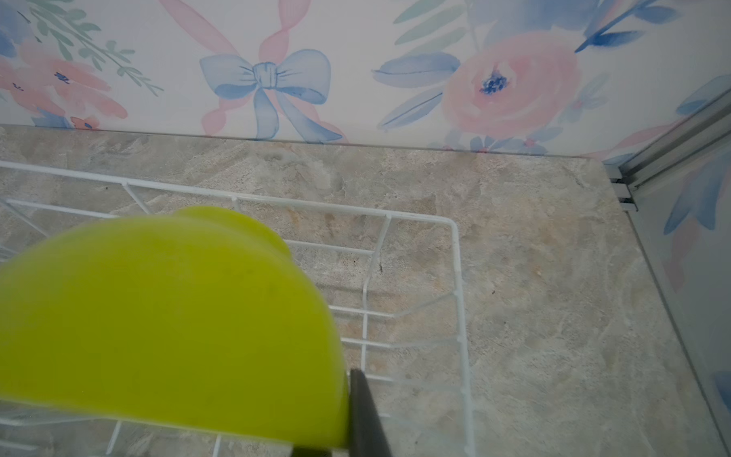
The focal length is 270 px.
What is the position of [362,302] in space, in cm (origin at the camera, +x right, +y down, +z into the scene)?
(-0.5, 7.2, 28.3)

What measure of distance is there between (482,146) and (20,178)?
58.6cm

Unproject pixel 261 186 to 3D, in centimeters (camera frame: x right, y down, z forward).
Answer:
(-13.0, -4.9, 32.3)

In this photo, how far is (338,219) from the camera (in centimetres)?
31.8

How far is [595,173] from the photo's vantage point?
39.4 cm

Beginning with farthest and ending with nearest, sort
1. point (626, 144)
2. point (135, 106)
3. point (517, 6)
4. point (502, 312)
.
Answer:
point (626, 144) → point (135, 106) → point (502, 312) → point (517, 6)

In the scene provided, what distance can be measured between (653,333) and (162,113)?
608 mm

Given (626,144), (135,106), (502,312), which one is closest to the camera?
(502,312)

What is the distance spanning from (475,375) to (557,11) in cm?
31.6

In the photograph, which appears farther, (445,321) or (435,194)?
(435,194)

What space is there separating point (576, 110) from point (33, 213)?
639mm

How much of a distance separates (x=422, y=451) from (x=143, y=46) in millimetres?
454

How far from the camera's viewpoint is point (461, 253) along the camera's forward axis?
32.2 centimetres

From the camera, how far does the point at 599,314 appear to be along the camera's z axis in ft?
1.02

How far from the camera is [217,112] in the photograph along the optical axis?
0.33 metres

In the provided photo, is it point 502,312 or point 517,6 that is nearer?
point 517,6

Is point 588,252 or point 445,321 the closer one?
point 445,321

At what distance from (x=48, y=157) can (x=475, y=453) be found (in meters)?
0.56

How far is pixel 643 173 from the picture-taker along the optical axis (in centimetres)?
40.9

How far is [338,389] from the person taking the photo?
0.07 metres

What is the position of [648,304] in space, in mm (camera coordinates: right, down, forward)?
(302, 77, 324)

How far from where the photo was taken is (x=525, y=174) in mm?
379

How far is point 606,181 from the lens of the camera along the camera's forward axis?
390mm
